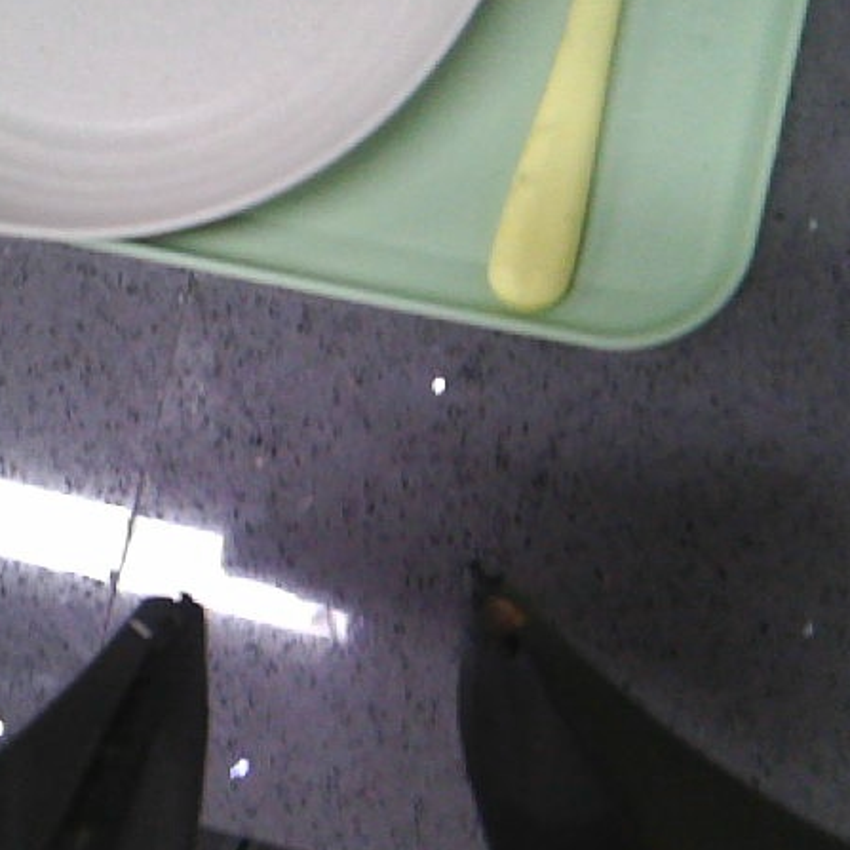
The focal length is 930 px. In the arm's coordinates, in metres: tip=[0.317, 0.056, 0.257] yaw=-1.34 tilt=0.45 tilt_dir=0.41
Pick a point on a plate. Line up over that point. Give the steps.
Plate: pixel (109, 82)
Where the gripper would land: (377, 562)
Offset right in the image ≈ -0.072 m
Offset up in the image ≈ 0.137 m
Image right, in the arm's axes = (cos(yaw), sin(yaw)) = (cos(-1.34), sin(-1.34)) = (0.229, -0.973)
Image up, in the arm's axes = (-sin(yaw), cos(yaw)) = (0.973, 0.229)
Move = offset right · image right + offset up · image up = -0.072 · (0.229, -0.973) + 0.137 · (0.973, 0.229) = (0.117, 0.101) m
Goal = tip + move = (0.317, 0.056) + (0.117, 0.101) = (0.434, 0.157) m
Distance to move = √(0.117² + 0.101²) = 0.155 m
Lined up already (within 0.02 m)? 0.155 ≥ 0.02, so no
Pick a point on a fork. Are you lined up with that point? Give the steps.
Fork: pixel (558, 139)
Where the gripper would land: (377, 562)
Offset right in the image ≈ 0.052 m
Offset up in the image ≈ 0.112 m
Image right, in the arm's axes = (cos(yaw), sin(yaw)) = (cos(-1.34), sin(-1.34)) = (0.229, -0.973)
Image up, in the arm's axes = (-sin(yaw), cos(yaw)) = (0.973, 0.229)
Move = offset right · image right + offset up · image up = 0.052 · (0.229, -0.973) + 0.112 · (0.973, 0.229) = (0.121, -0.025) m
Goal = tip + move = (0.317, 0.056) + (0.121, -0.025) = (0.438, 0.031) m
Distance to move = √(0.121² + (-0.025)²) = 0.124 m
Lined up (within 0.02 m)? 0.124 ≥ 0.02, so no
